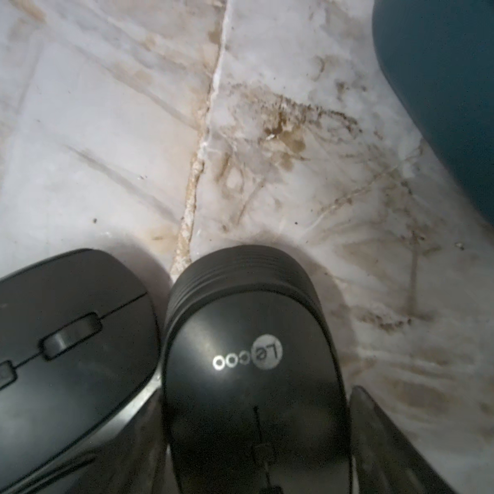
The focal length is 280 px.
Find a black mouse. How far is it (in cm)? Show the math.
Position in the image: (246, 326)
Endpoints: (162, 370), (339, 369)
Span in the image = sqrt((339 - 162)^2 + (370 - 369)^2) = 177 px
Real span ≈ 5.5 cm
Distance from the camera = focal length * real span / span in the image = 280 * 5.5 / 177 = 8.7 cm
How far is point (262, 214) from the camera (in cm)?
11.8
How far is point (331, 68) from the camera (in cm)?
12.6
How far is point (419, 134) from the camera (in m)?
0.123
